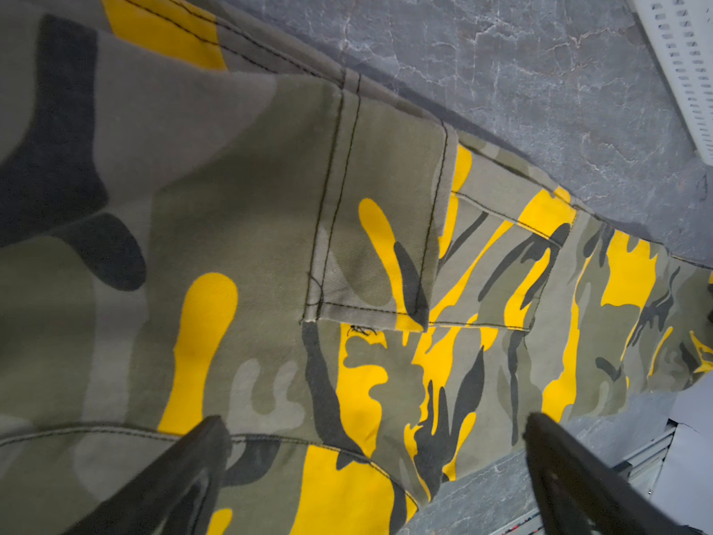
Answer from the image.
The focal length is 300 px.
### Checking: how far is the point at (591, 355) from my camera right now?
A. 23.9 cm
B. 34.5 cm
B. 34.5 cm

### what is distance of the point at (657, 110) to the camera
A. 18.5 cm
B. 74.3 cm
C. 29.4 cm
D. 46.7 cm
C. 29.4 cm

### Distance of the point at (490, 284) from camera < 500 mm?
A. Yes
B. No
A. Yes

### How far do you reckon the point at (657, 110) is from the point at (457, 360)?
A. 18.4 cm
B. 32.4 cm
B. 32.4 cm

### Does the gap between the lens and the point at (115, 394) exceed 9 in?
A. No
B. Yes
A. No

